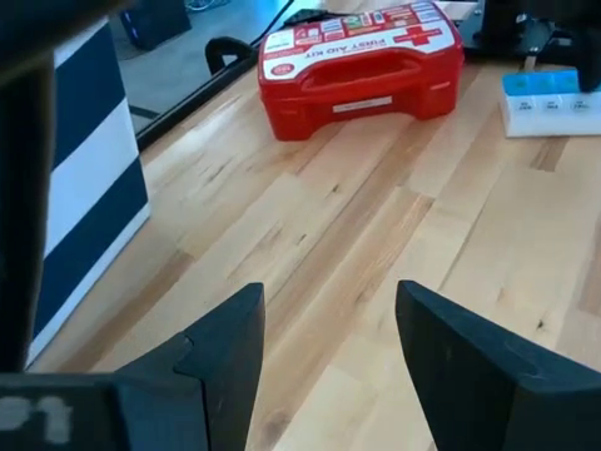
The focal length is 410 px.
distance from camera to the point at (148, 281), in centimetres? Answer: 41.8 cm
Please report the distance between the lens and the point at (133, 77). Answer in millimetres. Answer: 2893 mm
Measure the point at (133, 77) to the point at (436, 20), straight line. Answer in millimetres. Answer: 2854 mm
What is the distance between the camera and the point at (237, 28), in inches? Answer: 126.0 in
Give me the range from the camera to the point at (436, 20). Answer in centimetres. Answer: 52.4 cm
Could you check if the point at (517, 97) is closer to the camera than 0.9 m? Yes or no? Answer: Yes
